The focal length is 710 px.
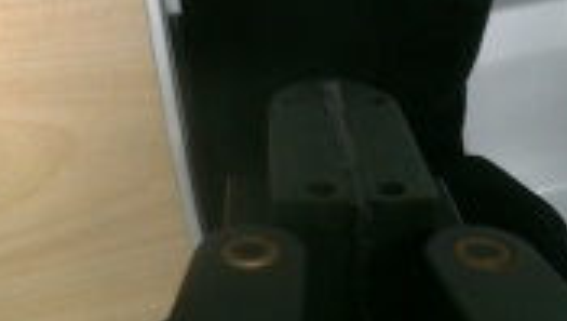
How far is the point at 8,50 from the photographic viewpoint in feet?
0.663

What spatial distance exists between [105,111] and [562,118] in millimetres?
139

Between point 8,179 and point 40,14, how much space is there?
0.164ft

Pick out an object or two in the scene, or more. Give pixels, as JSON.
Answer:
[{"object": "black cloth", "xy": [319, 30]}]

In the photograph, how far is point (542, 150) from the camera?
0.219 m

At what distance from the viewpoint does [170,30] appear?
0.116m

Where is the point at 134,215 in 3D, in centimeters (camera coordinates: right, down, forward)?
(-4.5, 1.6, 21.3)

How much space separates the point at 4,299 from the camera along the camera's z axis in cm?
21.3

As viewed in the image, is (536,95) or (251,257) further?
(536,95)

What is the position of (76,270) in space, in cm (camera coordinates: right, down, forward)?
(-6.3, 3.3, 21.3)

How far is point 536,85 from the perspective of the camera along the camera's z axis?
0.216 m

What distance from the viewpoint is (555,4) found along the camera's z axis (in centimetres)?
21.2

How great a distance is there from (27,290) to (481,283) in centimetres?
17.5

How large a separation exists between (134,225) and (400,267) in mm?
144

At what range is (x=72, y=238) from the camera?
0.695ft

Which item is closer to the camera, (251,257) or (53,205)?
(251,257)

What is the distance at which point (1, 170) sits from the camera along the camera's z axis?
20.7 cm
